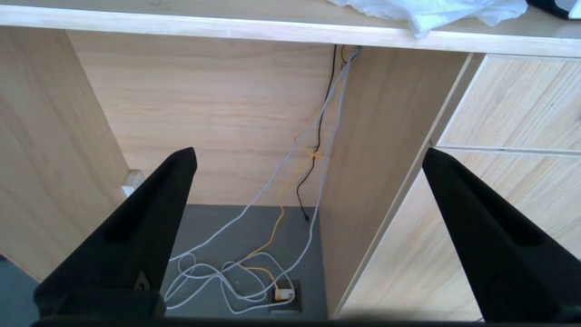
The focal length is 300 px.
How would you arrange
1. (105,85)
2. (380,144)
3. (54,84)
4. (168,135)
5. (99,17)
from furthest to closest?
(168,135) > (105,85) > (54,84) > (380,144) > (99,17)

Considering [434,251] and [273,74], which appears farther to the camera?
[273,74]

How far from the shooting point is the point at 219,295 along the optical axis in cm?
106.7

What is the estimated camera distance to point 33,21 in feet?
0.86

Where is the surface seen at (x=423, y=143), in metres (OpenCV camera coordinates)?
(0.178, -0.036, 0.410)

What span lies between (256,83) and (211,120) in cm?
20.8

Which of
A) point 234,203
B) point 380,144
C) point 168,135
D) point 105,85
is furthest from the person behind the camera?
point 234,203

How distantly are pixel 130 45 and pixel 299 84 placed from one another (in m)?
0.47

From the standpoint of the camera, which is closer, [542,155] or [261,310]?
[542,155]

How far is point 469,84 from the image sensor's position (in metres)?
0.32

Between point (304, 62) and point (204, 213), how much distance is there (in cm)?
76.5

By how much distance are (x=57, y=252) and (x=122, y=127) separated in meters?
0.41

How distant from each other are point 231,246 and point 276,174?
0.33 metres

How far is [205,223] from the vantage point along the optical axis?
1.24 metres

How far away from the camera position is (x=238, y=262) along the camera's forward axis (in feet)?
3.76

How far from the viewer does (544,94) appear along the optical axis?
0.33m

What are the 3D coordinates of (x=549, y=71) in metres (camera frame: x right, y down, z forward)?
(0.262, -0.100, 0.309)

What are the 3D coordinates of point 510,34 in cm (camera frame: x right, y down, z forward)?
(20.2, -12.5, 28.1)

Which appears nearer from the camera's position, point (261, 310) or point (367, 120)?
point (367, 120)

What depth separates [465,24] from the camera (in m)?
0.28

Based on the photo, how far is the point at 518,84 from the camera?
31.9cm

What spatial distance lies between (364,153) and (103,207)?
0.84 m

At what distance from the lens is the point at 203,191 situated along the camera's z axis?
4.063 ft
